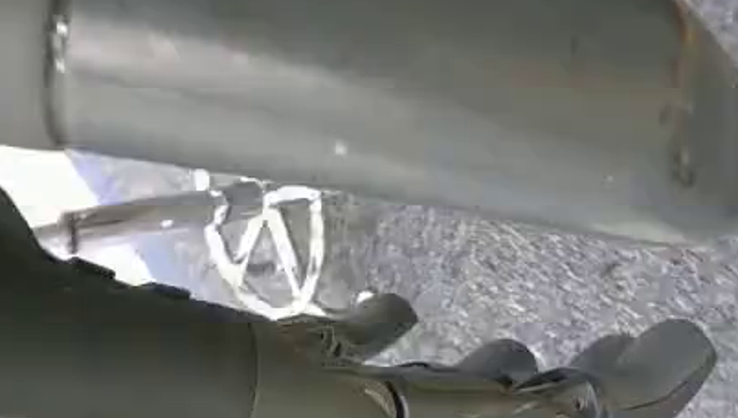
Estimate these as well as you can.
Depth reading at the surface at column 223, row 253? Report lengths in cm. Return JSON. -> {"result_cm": 107.1}
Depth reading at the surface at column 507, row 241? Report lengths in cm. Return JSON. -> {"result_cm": 76.4}
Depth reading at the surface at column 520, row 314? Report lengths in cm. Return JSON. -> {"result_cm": 77.6}
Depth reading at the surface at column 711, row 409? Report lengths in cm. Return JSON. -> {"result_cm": 63.3}
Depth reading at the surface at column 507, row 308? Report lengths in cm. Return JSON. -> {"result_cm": 78.6}
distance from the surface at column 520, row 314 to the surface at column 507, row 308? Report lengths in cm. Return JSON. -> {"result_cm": 1.6}
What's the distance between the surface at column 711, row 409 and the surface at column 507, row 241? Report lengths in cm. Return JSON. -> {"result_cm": 24.0}
